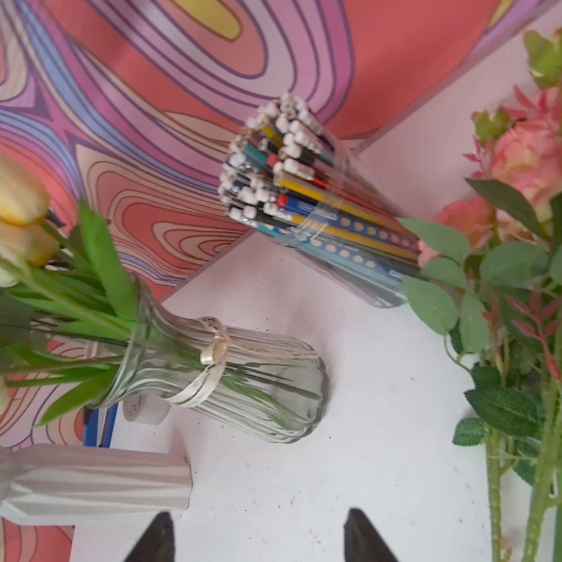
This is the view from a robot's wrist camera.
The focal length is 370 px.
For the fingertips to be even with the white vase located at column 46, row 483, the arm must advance 22.0 centimetres.
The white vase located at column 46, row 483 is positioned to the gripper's left.
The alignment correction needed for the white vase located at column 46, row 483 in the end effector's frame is 23.6 centimetres left and 24.0 centimetres down.
